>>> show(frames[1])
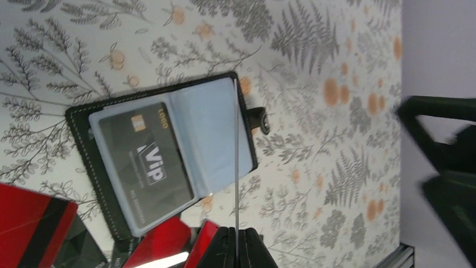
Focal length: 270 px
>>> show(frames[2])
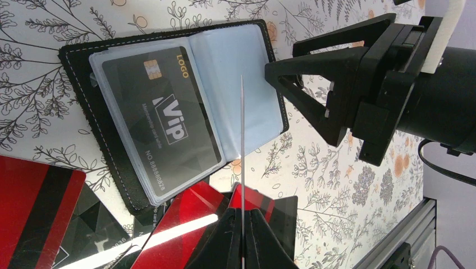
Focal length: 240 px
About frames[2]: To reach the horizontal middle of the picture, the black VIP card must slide right.
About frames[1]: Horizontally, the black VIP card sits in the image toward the left.
